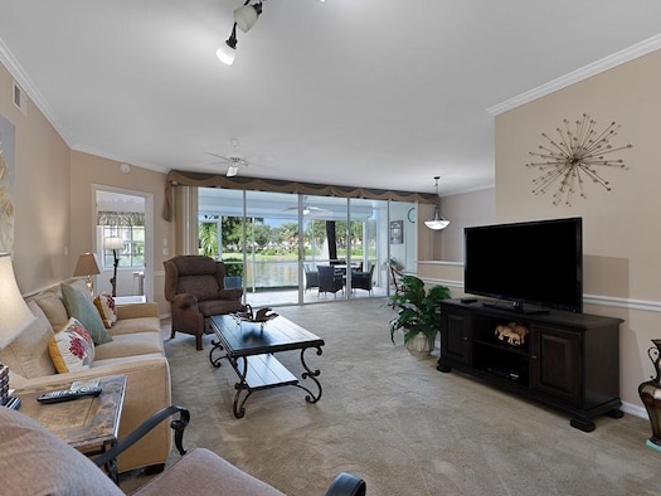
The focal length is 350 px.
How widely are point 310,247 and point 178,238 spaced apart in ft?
9.64

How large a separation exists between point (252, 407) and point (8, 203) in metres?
2.24

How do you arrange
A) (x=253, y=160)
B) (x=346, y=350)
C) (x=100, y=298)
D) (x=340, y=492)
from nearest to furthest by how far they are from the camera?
1. (x=340, y=492)
2. (x=100, y=298)
3. (x=346, y=350)
4. (x=253, y=160)

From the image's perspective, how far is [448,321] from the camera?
351 centimetres

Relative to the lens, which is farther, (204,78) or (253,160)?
(253,160)

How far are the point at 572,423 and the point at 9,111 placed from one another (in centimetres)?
447

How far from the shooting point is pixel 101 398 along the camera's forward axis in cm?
144

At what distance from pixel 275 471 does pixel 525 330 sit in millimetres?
2216

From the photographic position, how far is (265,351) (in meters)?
2.63

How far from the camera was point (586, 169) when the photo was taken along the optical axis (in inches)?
117

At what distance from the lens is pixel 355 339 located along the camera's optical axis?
185 inches

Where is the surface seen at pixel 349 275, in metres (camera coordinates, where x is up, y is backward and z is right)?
(-0.62, -8.03, 0.40)

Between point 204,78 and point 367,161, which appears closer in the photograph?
point 204,78

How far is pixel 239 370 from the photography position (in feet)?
9.96

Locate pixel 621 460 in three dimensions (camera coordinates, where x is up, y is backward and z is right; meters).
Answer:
(-1.20, -2.12, 1.64)

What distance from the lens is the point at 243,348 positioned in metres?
2.61

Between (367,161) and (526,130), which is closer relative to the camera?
(526,130)

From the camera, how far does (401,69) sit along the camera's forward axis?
108 inches

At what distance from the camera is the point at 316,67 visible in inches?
103

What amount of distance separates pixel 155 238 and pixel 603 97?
18.8 ft

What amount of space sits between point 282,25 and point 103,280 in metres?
6.60

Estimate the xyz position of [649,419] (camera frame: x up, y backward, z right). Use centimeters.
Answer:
(-115, -252, 212)

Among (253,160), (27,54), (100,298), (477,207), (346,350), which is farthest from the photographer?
(477,207)
